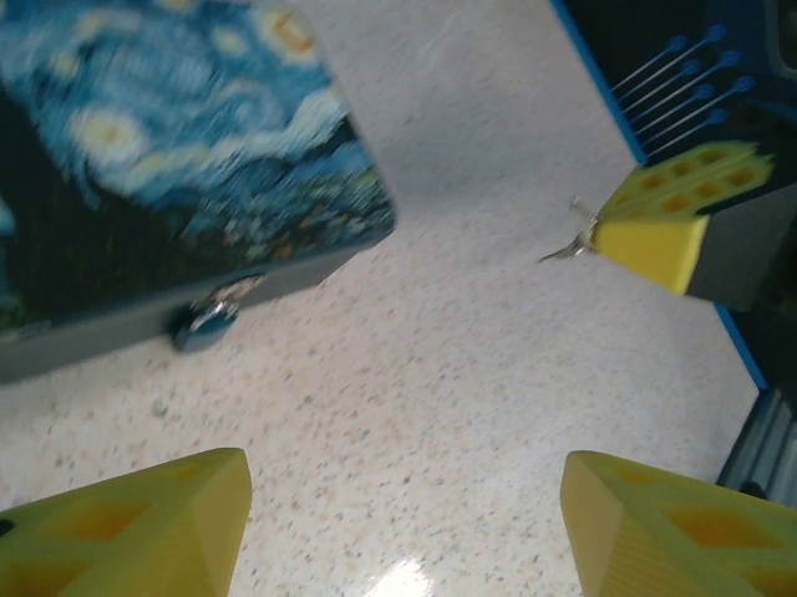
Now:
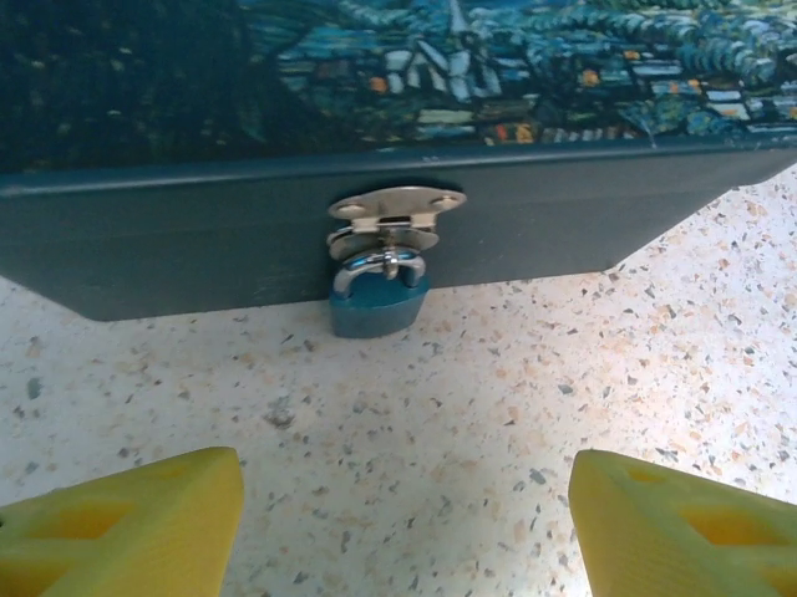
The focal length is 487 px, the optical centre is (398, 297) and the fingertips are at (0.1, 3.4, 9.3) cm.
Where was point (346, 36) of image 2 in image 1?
[206, 219]
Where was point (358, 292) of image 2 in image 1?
[202, 327]
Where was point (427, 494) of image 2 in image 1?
[255, 426]
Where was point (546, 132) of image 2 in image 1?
[295, 249]
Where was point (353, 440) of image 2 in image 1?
[207, 410]
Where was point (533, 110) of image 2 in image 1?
[288, 239]
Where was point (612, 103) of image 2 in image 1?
[315, 232]
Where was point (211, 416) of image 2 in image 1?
[113, 423]
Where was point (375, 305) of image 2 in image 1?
[209, 332]
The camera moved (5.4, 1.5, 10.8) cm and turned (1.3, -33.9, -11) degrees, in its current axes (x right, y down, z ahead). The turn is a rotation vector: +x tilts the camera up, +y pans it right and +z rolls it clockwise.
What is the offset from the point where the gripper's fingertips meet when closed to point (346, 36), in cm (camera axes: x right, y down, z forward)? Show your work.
In image 1: (206, 219)
Lens distortion: small
Corrected for the turn = (206, 219) rotated by (-1.3, 33.9, 11) degrees = (520, 227)
Shift in y = 227 - 36 = 191 px
Pixels from centre = 227 - 297 = -70 px
Depth = (focal length · move down - pixels from centre · move ahead) / shift = (487 · 1.5 - (-70) · 10.8) / 191 = (730.5 - (-756)) / 191 = 1486.5 / 191 = 7.8 cm
Right of the camera = (x - centre x) · depth / focal length = (346 - 398) · 7.8 / 487 = -0.8 cm
Down from the camera = (y - centre y) · depth / focal length = (36 - 297) · 7.8 / 487 = -4.2 cm
From the fingertips = (right, down, depth) - fingertips = (-0.8, -4.2, 7.8) - (0.1, 3.4, 9.3) = (-0.9, -7.6, -1.5) cm
Is that point where the fingertips would close? no
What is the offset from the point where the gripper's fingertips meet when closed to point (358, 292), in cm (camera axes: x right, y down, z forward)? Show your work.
In image 1: (202, 327)
Lens distortion: small
Corrected for the turn = (202, 327) rotated by (-1.3, 33.9, 11) degrees = (496, 328)
Shift in x = 496 - 358 = 138 px
Pixels from centre = 496 - 398 = 98 px
Depth = (focal length · move right - pixels from centre · move ahead) / shift = (487 · 5.4 - 98 · 10.8) / 138 = (2629.8 - 1058.4) / 138 = 1571.4 / 138 = 11.4 cm
Right of the camera = (x - centre x) · depth / focal length = (358 - 398) · 11.4 / 487 = -0.9 cm
Down from the camera = (y - centre y) · depth / focal length = (292 - 297) · 11.4 / 487 = -0.1 cm
From the fingertips = (right, down, depth) - fingertips = (-0.9, -0.1, 11.4) - (0.1, 3.4, 9.3) = (-1.0, -3.5, 2.1) cm
Is that point where the fingertips would close? no
